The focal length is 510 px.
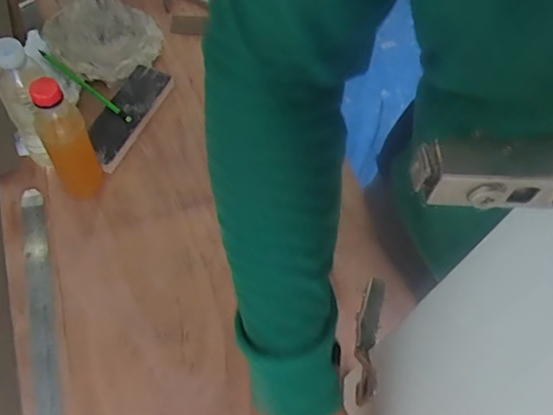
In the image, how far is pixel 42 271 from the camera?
59.2 centimetres

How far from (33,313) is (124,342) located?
0.118 m

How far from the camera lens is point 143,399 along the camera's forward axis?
0.539 metres

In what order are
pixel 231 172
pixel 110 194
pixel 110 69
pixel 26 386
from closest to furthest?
pixel 231 172 → pixel 26 386 → pixel 110 194 → pixel 110 69

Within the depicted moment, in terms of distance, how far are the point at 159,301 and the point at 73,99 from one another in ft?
1.096

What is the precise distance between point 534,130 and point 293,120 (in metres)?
0.142

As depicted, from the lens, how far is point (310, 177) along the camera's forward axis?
1.159 feet

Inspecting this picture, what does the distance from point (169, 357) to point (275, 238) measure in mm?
285

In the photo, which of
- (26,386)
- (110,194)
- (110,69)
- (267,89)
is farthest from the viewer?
(110,69)

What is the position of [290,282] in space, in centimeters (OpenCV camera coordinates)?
(0.9, 5.2, 35.6)

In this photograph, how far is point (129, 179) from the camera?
0.673 metres

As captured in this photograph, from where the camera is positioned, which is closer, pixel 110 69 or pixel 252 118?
pixel 252 118

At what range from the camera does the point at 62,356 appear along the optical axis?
0.553 m

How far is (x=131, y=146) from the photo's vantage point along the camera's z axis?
0.697m

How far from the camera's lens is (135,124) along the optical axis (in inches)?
27.86

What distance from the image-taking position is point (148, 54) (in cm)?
77.4

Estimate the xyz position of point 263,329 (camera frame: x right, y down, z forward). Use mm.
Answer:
(-9, 87, 364)

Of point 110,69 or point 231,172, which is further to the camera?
point 110,69

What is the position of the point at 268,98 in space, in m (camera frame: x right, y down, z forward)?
(-0.005, -0.069, 0.322)

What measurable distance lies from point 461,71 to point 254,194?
6.12 inches

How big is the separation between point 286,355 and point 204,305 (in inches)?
10.06

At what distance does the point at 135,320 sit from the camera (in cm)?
57.5
